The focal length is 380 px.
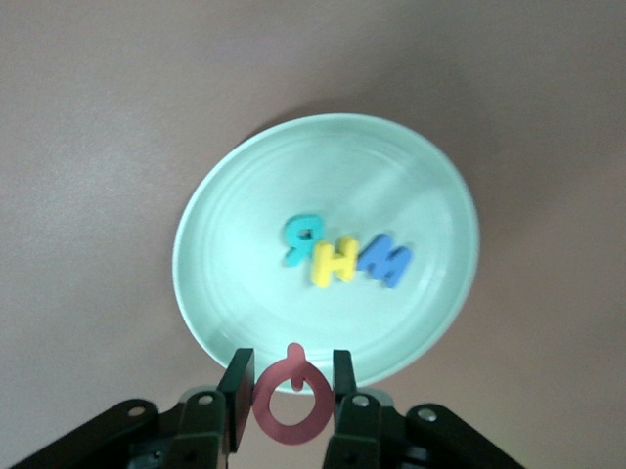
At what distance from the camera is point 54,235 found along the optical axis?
0.763 feet

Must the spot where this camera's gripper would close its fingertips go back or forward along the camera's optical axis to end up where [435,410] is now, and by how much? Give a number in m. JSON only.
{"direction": "back", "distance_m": 0.055}

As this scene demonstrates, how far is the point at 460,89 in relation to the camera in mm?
239

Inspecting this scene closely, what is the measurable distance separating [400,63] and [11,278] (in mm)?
277

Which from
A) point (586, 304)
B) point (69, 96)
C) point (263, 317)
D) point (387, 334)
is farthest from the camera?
point (586, 304)

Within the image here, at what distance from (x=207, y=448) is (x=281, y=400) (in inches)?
9.49

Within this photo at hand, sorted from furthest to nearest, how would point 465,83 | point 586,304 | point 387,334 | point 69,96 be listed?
1. point 586,304
2. point 387,334
3. point 465,83
4. point 69,96

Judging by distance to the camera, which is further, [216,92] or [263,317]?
[263,317]

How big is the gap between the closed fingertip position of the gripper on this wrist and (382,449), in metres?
0.07

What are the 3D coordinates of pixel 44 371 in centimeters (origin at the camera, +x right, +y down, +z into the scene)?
(-19.3, 9.5, 26.7)

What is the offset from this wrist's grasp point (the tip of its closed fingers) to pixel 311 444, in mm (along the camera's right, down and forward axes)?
(6, 123, 174)

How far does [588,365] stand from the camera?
1.173 ft

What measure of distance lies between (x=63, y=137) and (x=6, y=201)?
53 mm

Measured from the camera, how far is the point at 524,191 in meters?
0.27

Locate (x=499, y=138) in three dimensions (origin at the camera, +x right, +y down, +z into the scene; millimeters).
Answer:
(124, -68, 256)

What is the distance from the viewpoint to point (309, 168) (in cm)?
23.7

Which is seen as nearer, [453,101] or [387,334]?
[453,101]

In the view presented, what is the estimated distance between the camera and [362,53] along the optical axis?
22.1cm

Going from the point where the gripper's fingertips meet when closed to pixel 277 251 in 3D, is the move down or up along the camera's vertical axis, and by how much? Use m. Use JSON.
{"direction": "up", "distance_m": 0.054}

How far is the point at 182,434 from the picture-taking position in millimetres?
93

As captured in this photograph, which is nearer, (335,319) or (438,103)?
(438,103)

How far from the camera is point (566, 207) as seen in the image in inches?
11.26

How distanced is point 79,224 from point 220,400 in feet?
0.57

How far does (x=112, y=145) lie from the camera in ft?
0.72

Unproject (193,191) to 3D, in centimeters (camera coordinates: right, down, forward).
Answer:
(-7.7, -3.0, 23.6)

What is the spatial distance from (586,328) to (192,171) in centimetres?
35.8

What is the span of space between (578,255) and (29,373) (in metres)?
0.42
